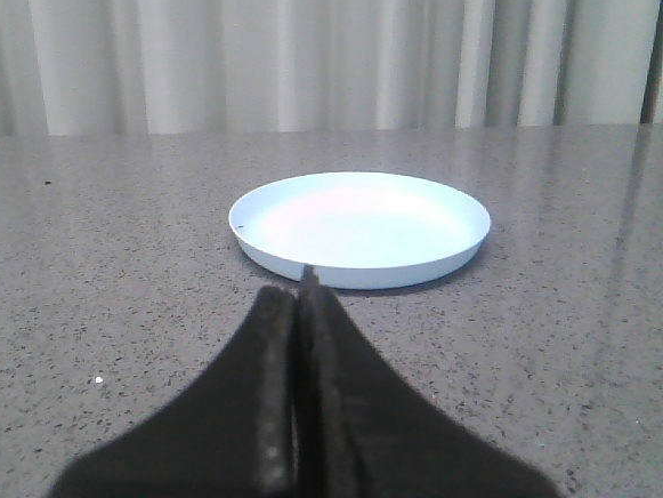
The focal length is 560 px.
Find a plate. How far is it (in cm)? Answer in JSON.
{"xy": [361, 227], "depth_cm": 42.7}
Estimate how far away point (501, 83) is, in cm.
75.5
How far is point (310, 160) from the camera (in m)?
0.61
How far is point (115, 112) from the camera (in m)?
0.75
